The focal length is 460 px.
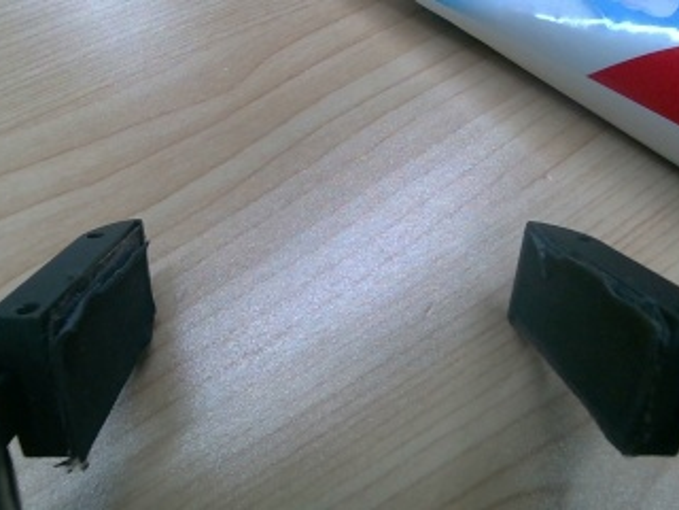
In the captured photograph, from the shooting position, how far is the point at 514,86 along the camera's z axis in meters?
0.14

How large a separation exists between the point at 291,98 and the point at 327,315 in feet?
0.21

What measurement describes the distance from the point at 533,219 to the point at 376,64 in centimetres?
6.3

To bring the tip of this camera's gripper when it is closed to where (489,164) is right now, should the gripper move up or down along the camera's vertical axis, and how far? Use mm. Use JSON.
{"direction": "up", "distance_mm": 26}

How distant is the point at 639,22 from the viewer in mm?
114

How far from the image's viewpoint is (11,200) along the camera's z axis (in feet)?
0.36

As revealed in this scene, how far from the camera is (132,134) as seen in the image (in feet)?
0.40

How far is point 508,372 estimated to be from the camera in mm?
103

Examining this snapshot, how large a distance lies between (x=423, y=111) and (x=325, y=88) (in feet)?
0.09

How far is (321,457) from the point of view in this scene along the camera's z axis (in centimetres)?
9.2

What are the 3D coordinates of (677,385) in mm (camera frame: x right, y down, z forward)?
(43, 17, 62)

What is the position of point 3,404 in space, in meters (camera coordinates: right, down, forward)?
(-0.046, 0.020, 0.059)

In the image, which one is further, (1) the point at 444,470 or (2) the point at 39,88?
(2) the point at 39,88

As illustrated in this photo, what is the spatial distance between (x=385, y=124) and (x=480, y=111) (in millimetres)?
28

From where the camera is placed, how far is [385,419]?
0.317 feet

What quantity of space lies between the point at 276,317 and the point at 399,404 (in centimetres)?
3.2

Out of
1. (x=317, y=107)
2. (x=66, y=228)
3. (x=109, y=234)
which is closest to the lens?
(x=109, y=234)

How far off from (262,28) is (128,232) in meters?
0.09

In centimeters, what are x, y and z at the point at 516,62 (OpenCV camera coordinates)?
(5.0, -5.5, 13.6)

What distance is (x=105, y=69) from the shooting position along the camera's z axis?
12.9 centimetres

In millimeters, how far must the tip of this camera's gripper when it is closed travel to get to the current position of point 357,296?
9

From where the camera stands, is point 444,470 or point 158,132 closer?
point 444,470

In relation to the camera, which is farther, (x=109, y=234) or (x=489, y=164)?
(x=489, y=164)

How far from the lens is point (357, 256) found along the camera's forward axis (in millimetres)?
112

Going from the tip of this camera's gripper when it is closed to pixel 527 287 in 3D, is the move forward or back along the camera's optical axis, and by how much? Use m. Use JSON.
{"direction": "back", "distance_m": 0.022}

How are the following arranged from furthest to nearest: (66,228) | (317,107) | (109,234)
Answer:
(317,107)
(66,228)
(109,234)

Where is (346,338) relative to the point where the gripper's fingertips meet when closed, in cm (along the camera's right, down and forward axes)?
(0.0, 1.7, -0.9)
